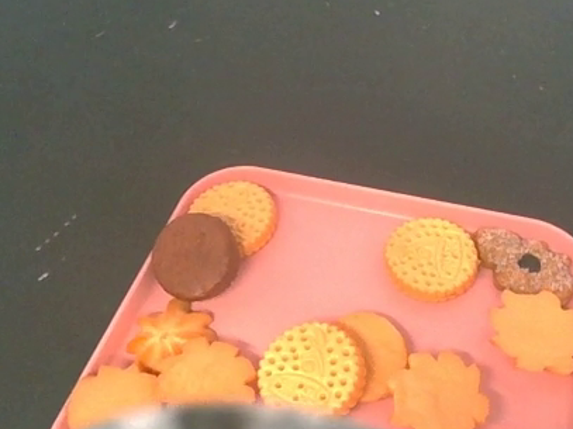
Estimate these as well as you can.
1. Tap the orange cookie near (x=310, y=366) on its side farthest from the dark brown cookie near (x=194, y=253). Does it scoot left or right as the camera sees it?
left
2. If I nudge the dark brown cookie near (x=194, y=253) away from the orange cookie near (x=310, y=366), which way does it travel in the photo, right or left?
left
